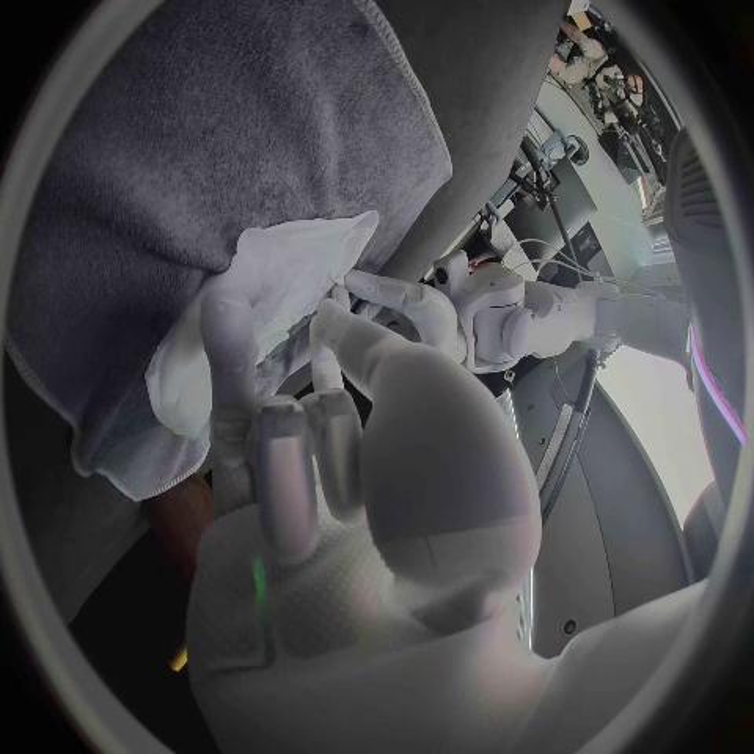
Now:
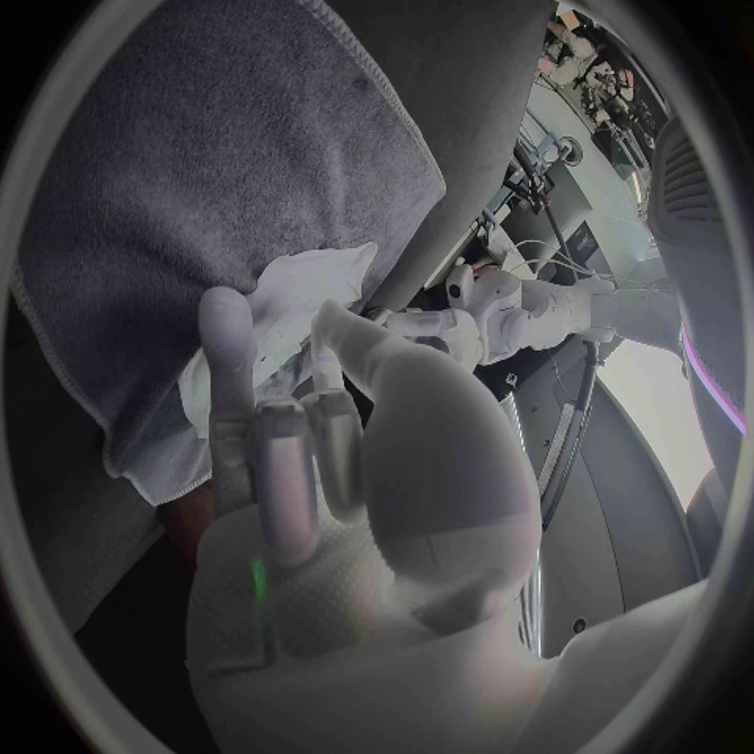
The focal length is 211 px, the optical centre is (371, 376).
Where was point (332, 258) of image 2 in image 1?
[323, 230]
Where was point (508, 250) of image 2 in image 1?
[510, 246]
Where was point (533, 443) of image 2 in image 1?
[529, 442]
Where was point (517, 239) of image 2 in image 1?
[520, 236]
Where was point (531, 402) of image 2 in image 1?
[528, 400]
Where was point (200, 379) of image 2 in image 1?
[169, 371]
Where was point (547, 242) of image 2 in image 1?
[549, 242]
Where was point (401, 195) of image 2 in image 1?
[404, 170]
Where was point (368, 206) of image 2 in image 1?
[366, 178]
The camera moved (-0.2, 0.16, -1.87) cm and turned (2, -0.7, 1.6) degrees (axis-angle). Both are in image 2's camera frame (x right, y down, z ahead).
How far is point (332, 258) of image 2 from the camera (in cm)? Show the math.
Match in image 1: (323, 230)
Lens distortion: too large to triangulate
Depth ≈ 14.8 cm
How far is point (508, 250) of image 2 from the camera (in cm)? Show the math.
Match in image 1: (510, 246)
Lens distortion: too large to triangulate
Depth ≈ 110.6 cm
